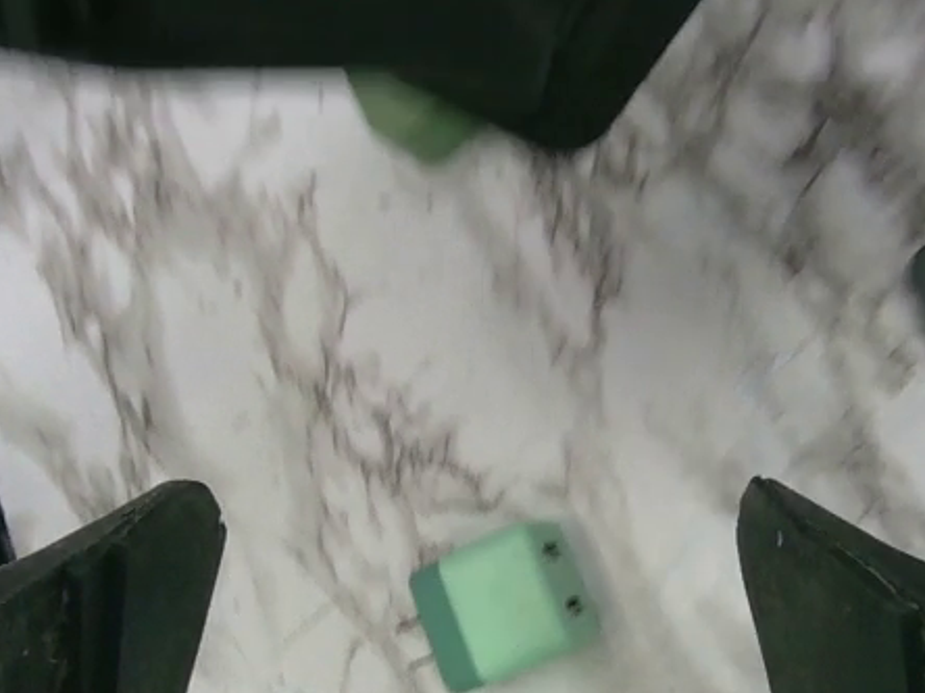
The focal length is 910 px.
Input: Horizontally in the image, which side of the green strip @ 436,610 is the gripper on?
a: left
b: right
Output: b
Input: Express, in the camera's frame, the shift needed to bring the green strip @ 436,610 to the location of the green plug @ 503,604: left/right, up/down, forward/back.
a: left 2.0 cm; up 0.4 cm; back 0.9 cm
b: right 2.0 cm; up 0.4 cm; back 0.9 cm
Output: b
